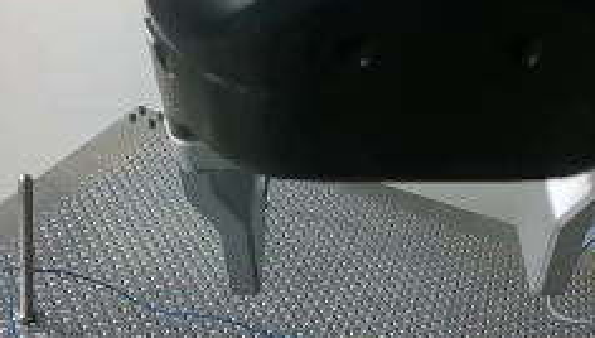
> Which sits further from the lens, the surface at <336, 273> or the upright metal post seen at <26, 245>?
surface at <336, 273>
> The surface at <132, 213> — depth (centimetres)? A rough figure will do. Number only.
92
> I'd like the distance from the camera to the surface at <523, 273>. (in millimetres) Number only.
959
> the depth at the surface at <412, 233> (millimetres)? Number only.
994
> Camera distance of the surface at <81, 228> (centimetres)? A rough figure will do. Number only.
88
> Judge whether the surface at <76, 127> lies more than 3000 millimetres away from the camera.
no
